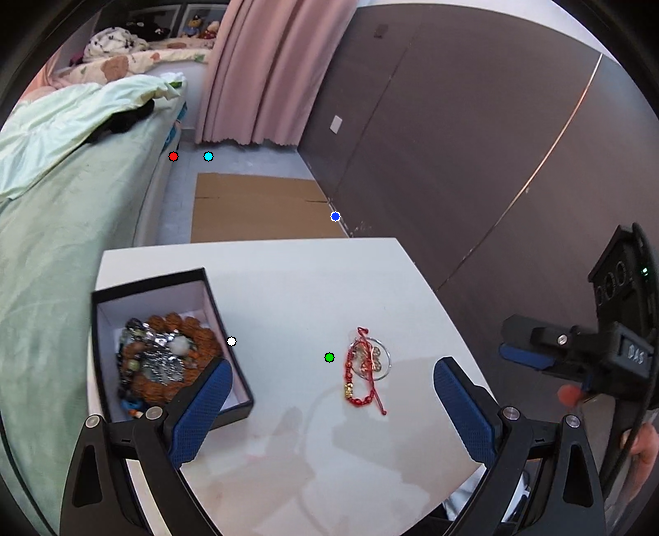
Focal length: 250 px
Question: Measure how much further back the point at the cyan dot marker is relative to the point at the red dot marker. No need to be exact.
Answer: approx. 0.31 metres

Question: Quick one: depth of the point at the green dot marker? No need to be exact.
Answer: approx. 0.25 metres

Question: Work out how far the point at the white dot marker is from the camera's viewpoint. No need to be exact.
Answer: approx. 0.22 metres

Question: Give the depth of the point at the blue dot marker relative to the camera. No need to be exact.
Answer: approx. 1.23 metres

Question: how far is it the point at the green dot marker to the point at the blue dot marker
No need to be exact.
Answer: approx. 1.07 metres

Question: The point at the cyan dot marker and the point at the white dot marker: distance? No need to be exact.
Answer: approx. 1.43 metres

